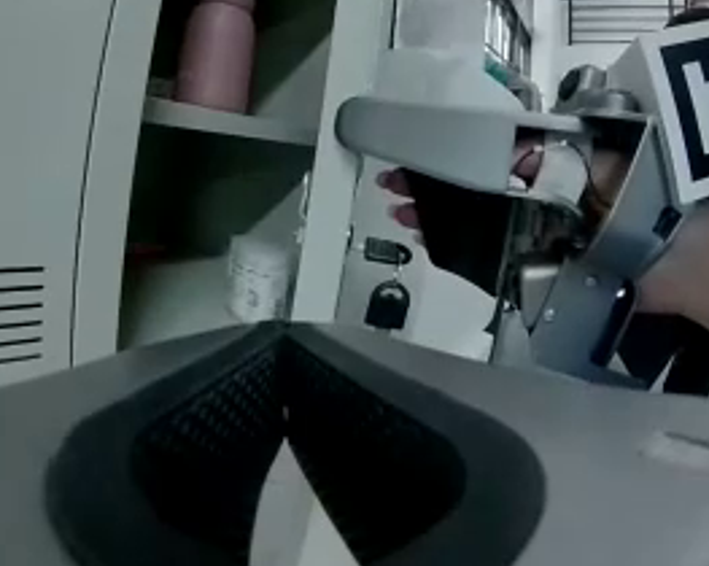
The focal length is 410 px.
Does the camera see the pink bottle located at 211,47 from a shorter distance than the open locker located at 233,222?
yes
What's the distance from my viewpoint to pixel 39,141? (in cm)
16.5
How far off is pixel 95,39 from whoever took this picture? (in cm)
16.5
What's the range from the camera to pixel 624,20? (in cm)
449.3
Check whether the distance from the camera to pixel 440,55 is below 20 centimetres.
no
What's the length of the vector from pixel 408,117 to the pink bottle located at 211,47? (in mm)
265
